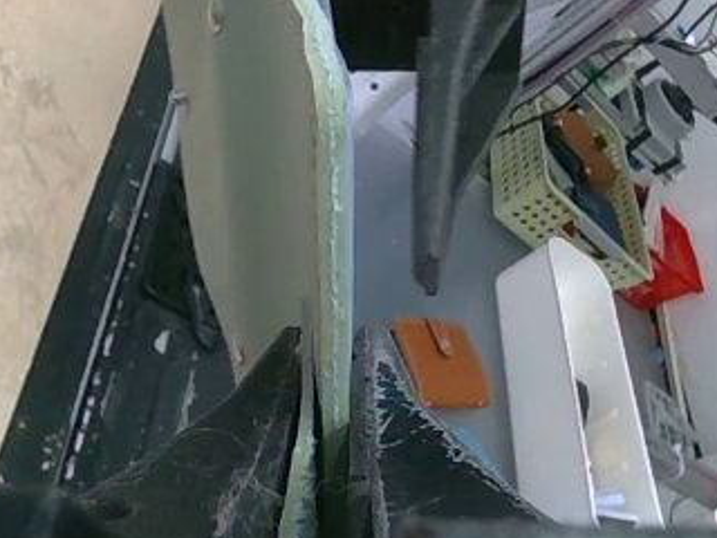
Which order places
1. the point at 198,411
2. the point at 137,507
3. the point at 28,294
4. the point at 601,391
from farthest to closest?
the point at 601,391, the point at 198,411, the point at 28,294, the point at 137,507

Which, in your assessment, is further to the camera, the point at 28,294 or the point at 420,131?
the point at 28,294

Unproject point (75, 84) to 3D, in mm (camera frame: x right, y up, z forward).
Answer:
(-215, 141, 658)

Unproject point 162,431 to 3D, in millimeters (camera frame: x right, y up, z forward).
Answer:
(-123, -101, 560)

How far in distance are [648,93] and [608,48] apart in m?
0.70

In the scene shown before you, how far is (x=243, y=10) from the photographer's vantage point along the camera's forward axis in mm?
138

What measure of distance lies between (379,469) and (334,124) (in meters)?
0.04

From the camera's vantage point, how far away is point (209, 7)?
0.508 ft

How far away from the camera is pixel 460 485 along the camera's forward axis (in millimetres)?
82

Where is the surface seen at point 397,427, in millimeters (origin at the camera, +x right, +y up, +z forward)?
(4, -17, 98)

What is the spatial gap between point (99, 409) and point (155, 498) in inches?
19.17

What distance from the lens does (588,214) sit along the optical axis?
3.485 feet

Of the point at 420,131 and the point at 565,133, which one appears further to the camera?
the point at 565,133

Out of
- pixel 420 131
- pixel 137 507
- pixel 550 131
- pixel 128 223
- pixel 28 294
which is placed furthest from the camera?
pixel 550 131

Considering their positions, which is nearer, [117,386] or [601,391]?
[117,386]

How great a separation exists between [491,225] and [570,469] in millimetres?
332

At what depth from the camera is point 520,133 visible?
3.360 feet

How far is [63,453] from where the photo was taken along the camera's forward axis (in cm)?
51.4

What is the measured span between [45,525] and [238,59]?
120 mm

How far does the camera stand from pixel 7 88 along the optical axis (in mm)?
609

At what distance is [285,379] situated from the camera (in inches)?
4.52

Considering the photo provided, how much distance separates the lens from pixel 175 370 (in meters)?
0.59

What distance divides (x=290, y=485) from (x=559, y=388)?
0.72 metres
